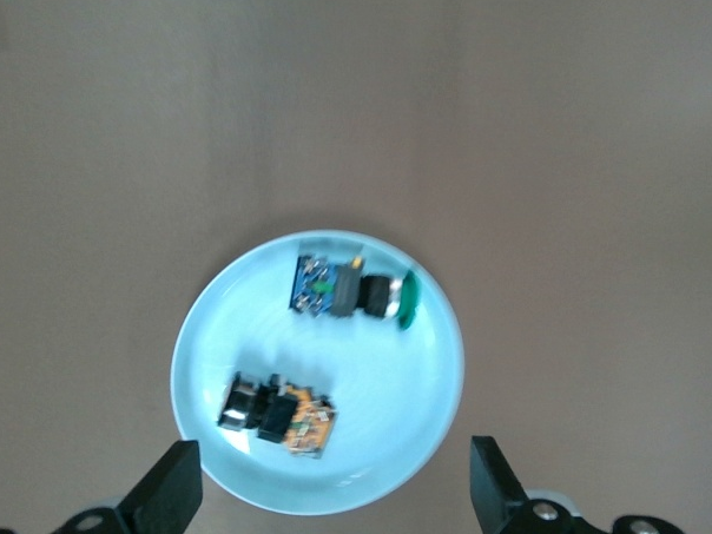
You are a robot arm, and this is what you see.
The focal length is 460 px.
lens-to-point <252, 259> distance ... 28.0 cm
point <160, 324> distance to camera ... 28.6 cm
the blue plate at pixel <222, 459> camera range ... 29.2 cm
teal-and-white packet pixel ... No teal-and-white packet in this image
